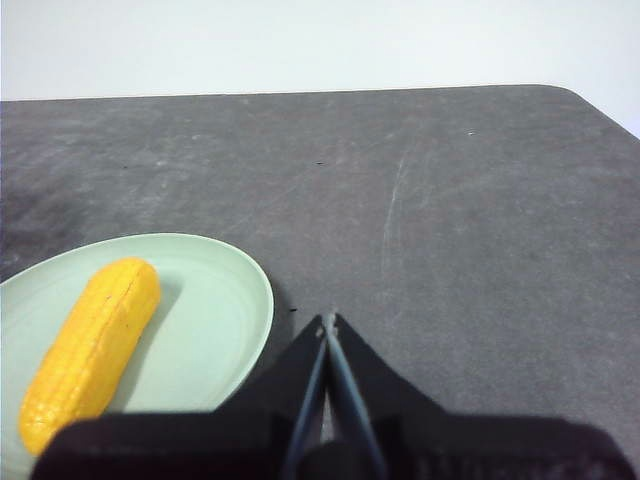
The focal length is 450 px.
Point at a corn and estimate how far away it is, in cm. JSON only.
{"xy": [74, 384], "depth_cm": 22.2}
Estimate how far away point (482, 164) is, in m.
0.487
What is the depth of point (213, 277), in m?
0.331
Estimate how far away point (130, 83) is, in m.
0.762
